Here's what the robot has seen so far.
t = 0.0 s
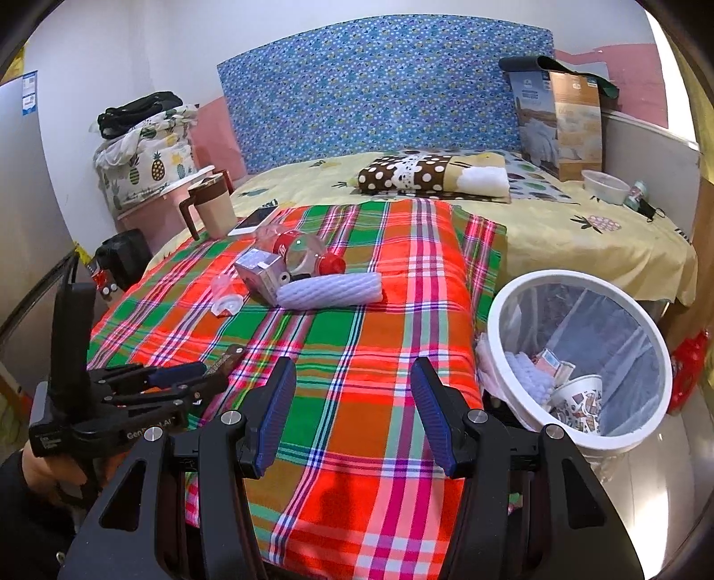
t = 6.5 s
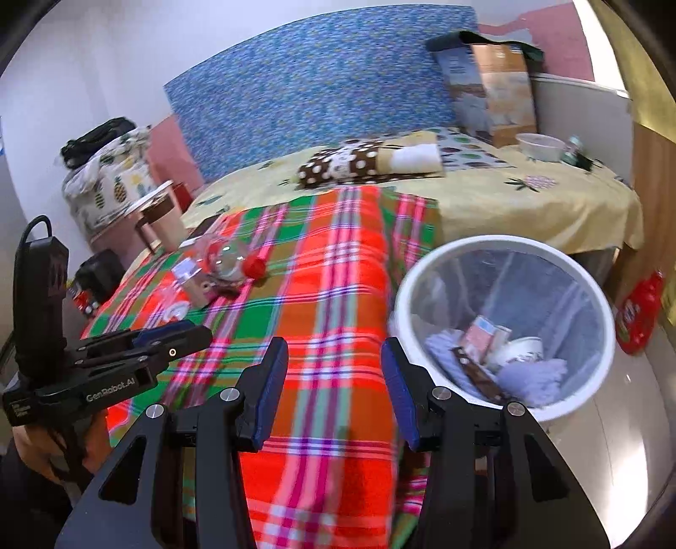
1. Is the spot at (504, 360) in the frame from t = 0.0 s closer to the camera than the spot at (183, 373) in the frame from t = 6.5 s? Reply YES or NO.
YES.
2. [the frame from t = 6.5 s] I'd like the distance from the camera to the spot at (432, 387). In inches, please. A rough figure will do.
3
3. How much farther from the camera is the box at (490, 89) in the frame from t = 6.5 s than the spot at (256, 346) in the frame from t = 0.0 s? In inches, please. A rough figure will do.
17
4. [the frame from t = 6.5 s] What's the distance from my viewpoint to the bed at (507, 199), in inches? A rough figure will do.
20
